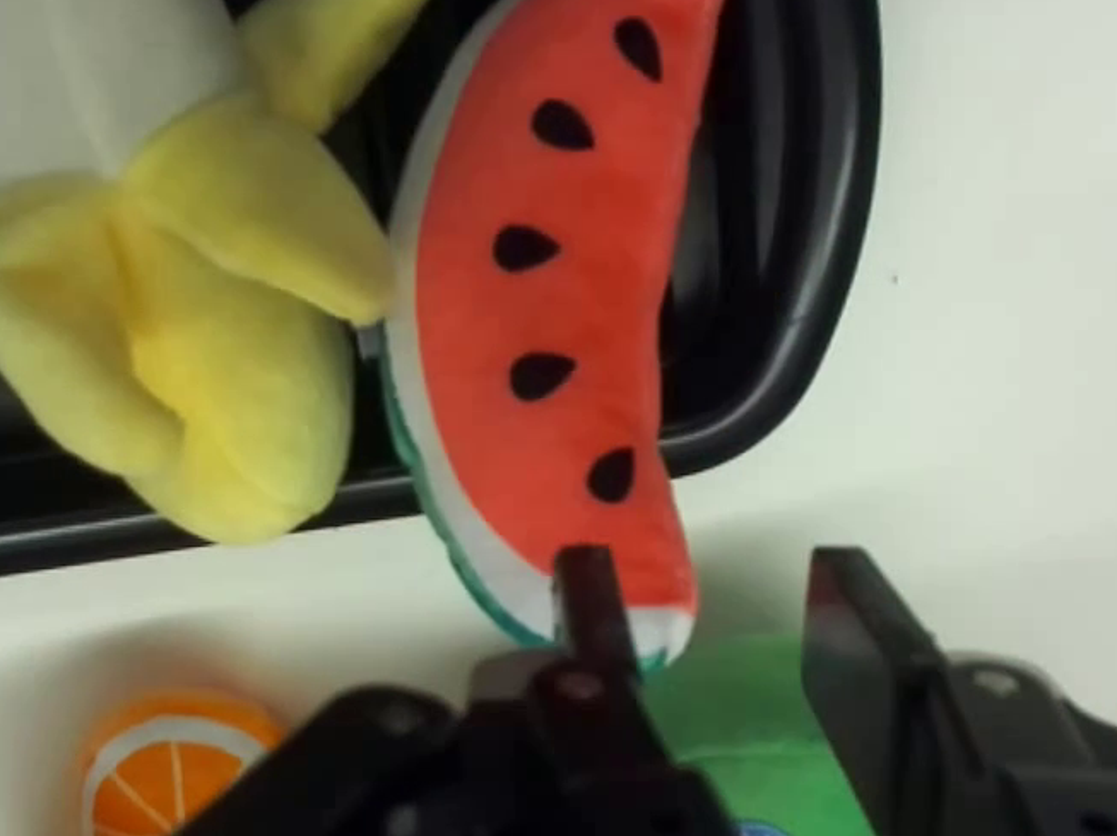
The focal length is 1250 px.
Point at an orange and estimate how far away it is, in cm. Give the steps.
Position in the image: (187, 737)
Edges: (80, 826), (233, 697)
Apparent size = √((233 − 80)² + (826 − 697)²) = 200 px
Physical size ≈ 4.4 cm
Distance = focal length × physical size / apparent size = 1250 × 4.4 / 200 = 27.5 cm
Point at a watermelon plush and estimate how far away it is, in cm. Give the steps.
Position in the image: (551, 144)
Edges: (400, 272), (664, 285)
Apparent size = √((664 − 400)² + (285 − 272)²) = 264 px
Physical size ≈ 4.4 cm
Distance = focal length × physical size / apparent size = 1250 × 4.4 / 264 = 20.8 cm
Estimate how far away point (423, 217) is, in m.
0.20
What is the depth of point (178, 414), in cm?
20.9
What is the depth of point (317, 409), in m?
0.23
